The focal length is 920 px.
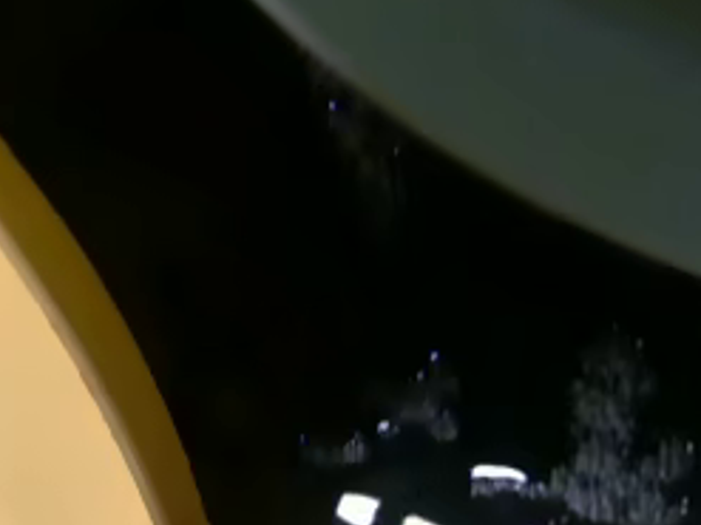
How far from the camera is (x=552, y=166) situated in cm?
9.4

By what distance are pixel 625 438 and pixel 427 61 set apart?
44mm

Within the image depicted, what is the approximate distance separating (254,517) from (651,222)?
0.056 metres

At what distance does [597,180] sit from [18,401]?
70 millimetres

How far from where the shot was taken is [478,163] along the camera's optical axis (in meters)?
0.095

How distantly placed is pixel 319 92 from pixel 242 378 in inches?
1.32

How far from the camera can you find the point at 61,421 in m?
0.108

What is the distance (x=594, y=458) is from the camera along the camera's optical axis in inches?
4.00

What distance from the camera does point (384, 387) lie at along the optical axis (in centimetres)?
10.4

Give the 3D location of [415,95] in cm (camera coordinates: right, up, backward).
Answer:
(0.6, 1.6, -9.5)

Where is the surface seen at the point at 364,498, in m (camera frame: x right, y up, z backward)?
(0.002, -0.028, -0.108)

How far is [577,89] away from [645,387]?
3.1 centimetres

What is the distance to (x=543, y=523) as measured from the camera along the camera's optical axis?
0.343 feet

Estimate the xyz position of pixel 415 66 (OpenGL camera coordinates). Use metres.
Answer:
(0.006, 0.019, -0.094)

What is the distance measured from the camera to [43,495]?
11.2 centimetres

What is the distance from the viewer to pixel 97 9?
97 mm

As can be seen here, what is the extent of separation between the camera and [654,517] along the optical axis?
0.102m
